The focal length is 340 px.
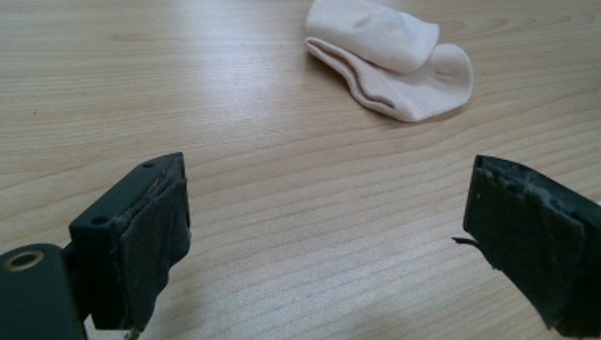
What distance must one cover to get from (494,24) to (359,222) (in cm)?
25.0

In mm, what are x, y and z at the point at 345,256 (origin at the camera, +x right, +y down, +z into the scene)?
(17, 32, 127)

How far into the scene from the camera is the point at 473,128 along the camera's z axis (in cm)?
19.1

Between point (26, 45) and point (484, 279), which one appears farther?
point (26, 45)

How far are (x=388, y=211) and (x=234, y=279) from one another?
0.069 meters

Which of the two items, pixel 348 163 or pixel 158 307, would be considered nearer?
pixel 158 307

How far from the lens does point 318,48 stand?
0.635ft

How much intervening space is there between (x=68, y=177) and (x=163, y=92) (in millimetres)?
60

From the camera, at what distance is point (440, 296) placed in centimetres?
12.4

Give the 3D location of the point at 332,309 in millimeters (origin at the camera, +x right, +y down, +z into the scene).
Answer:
(11, 46, 115)

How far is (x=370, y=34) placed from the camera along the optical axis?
0.194 m

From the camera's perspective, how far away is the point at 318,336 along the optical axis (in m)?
0.108

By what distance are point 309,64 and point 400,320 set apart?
147mm

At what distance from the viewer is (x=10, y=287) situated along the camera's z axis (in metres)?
0.055

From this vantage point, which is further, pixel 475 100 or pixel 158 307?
pixel 475 100

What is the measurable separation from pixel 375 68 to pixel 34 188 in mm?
171

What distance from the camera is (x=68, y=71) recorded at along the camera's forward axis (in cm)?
16.5

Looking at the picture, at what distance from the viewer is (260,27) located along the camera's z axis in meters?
0.221

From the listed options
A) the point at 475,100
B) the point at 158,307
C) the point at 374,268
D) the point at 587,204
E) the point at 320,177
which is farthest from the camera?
the point at 475,100

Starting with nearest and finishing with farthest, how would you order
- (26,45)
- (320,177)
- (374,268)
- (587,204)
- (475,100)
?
1. (587,204)
2. (374,268)
3. (320,177)
4. (26,45)
5. (475,100)

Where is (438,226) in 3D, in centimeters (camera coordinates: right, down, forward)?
(5.7, 2.4, 14.4)

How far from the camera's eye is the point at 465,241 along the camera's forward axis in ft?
0.462

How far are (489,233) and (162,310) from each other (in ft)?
0.315
